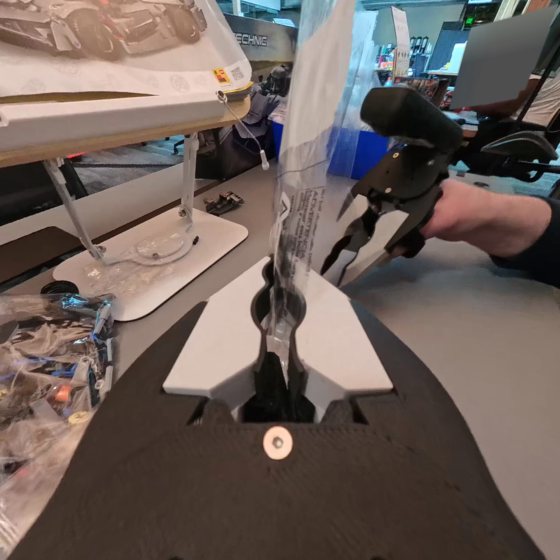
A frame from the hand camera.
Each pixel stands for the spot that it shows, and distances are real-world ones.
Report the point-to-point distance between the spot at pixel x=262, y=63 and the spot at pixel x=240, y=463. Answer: 67.8 centimetres.
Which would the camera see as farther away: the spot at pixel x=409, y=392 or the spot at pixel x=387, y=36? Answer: The spot at pixel x=387, y=36.
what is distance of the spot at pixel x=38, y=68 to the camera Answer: 16.2 centimetres.
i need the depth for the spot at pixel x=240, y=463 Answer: 4.6 centimetres.
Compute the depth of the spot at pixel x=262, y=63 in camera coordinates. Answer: 50.3 centimetres.
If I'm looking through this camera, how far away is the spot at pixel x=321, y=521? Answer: 4.0 centimetres.
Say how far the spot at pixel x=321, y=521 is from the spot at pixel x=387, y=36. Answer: 515.2 centimetres.
